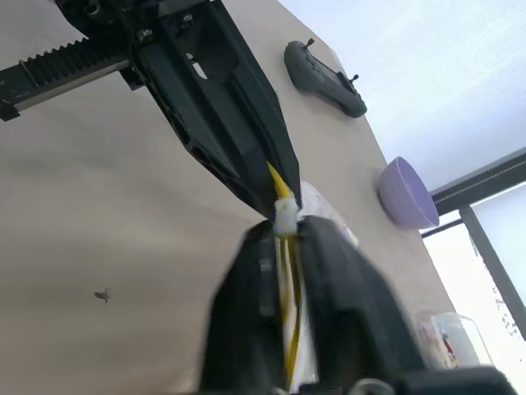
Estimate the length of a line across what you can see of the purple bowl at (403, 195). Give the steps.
Physical span ≈ 10.6 cm
Edge pixels: (386, 166), (422, 228)
Span in pixels = sqrt((422 - 386)^2 + (228 - 166)^2) = 72 px
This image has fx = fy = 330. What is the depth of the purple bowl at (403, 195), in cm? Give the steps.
Distance from the camera = focal length * physical span / span in pixels = 330 * 10.6 / 72 = 48.6 cm
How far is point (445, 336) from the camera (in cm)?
42.5
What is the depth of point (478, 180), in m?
0.702
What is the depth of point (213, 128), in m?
0.108
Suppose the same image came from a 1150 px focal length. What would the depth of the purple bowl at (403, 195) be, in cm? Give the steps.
Distance from the camera = focal length * physical span / span in pixels = 1150 * 10.6 / 72 = 169.3 cm
